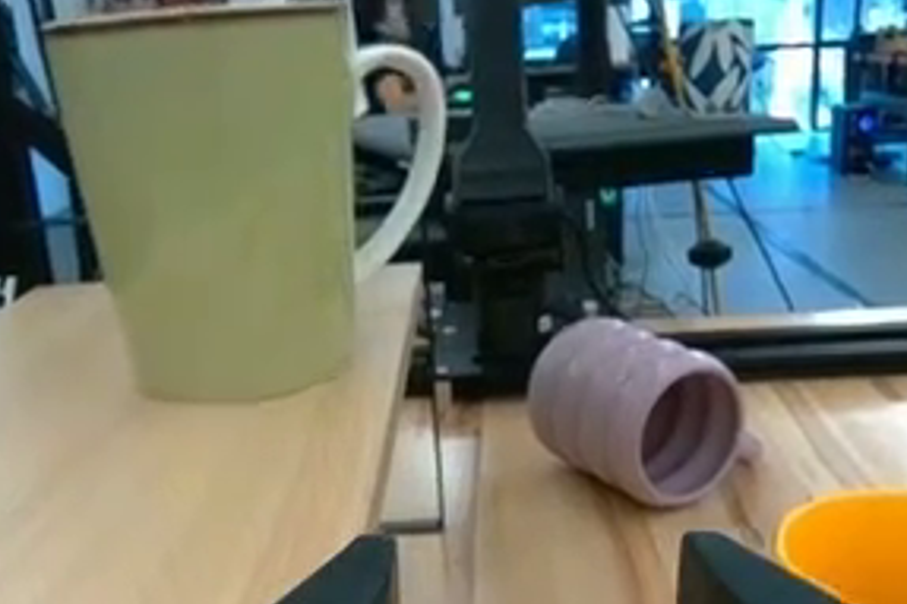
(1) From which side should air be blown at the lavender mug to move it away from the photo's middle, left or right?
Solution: left
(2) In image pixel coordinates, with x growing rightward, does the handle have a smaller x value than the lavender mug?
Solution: yes
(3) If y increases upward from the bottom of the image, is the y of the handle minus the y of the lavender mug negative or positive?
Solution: positive
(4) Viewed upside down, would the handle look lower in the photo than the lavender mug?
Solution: yes
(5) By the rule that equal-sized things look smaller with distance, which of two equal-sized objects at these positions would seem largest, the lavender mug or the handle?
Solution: the handle
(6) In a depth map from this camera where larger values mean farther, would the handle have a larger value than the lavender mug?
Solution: no
